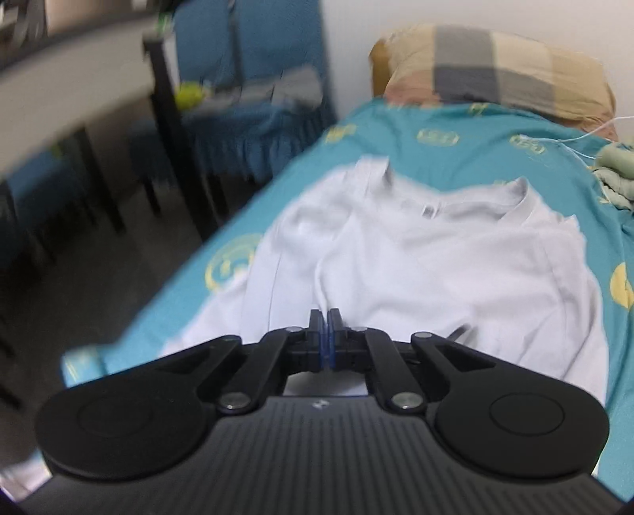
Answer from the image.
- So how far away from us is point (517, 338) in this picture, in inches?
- 5.5 in.
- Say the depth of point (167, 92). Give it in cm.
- 52.2 cm.
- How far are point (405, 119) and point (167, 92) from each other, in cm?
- 51.6 cm.
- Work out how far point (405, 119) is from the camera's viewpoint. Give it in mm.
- 538 mm.
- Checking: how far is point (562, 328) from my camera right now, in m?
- 0.142 m.
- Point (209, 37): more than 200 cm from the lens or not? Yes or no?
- No.
